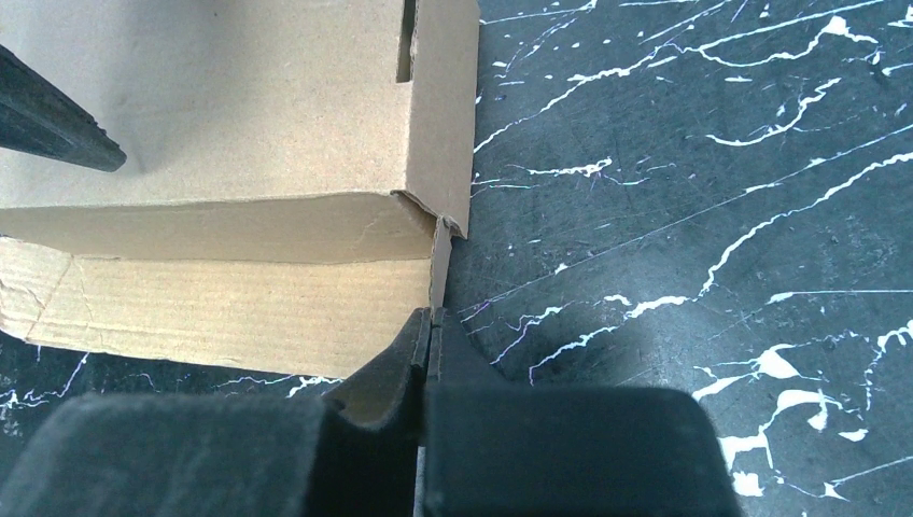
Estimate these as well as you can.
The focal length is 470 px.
| fingertips to the brown corrugated cardboard box near 249,253 (centimetres) | 7.5 |
